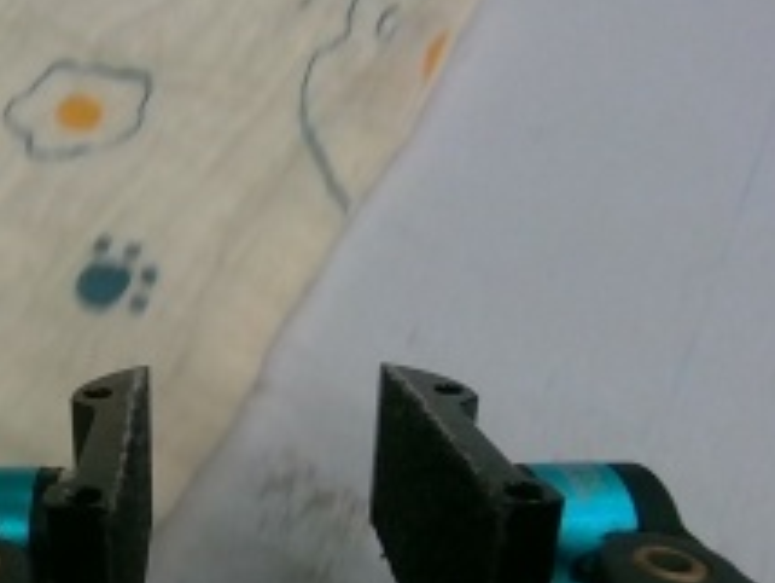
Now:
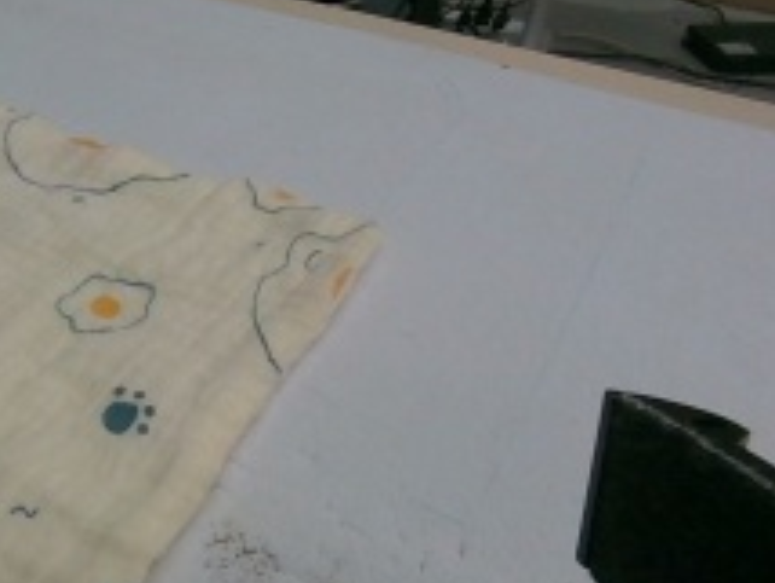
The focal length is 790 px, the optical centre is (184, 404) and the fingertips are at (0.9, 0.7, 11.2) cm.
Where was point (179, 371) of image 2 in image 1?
[192, 210]
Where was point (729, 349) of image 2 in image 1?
out of view
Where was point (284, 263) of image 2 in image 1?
[345, 29]
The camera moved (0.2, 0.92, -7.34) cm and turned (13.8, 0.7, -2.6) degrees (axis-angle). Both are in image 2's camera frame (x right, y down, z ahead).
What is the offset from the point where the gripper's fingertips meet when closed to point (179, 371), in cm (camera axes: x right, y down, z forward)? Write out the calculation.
Match in image 1: (192, 210)
Lens distortion: small
Corrected for the turn = (192, 210) rotated by (-13.8, -0.7, 2.6) degrees = (186, 404)
Shift in y = 404 - 371 = 33 px
Pixels from centre = 404 - 404 = 0 px
Depth = (focal length × move down - pixels from centre × move ahead) / shift = (790 × 0.92 - 0 × (-7.34)) / 33 = (726.8 - 0) / 33 = 726.8 / 33 = 22.0 cm
Right of the camera = (x - centre x) × depth / focal length = (179 - 184) × 22.0 / 790 = -0.1 cm
Down from the camera = (y - centre y) × depth / focal length = (371 - 404) × 22.0 / 790 = -0.9 cm
Offset = (right, down, depth) - fingertips = (-0.1, -0.9, 22.0) - (0.9, 0.7, 11.2) = (-1.0, -1.6, 10.8) cm
If I closed now, would that point be between the fingertips? no
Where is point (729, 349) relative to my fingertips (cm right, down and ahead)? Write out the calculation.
Match in image 1: out of view, so can't triangulate
Depth by eye ≈ 22.6 cm
Right of the camera ≈ 15.8 cm
Down from the camera ≈ -1.6 cm
Offset = (right, down, depth) - fingertips = (15.8, -1.6, 22.6) - (0.9, 0.7, 11.2) = (14.9, -2.3, 11.4) cm
If I closed now, would that point be between the fingertips? no
